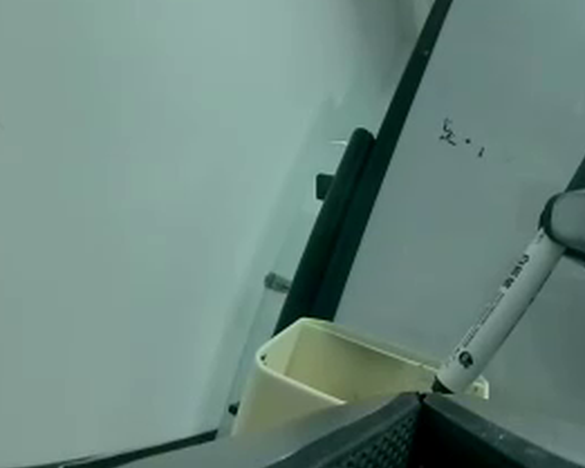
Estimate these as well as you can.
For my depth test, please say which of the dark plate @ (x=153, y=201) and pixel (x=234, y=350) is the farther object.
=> no dark plate visible
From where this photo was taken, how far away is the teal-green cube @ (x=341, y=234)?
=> not in the image
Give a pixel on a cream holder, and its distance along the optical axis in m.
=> (x=310, y=375), 0.21 m
